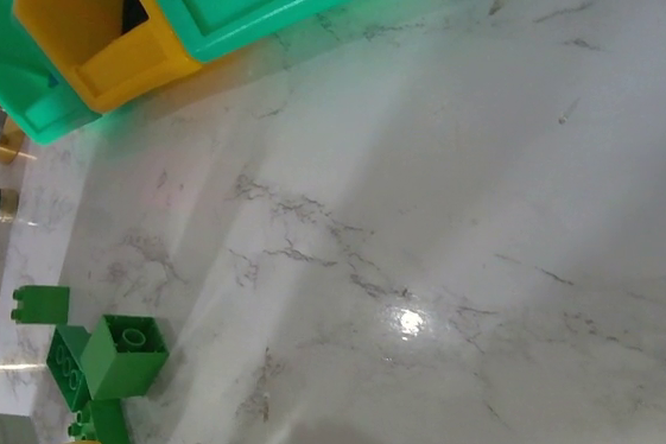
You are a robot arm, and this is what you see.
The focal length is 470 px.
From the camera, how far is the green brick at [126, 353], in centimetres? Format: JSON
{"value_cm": 25.4}
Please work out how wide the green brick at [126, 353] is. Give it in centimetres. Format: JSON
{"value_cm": 5.1}
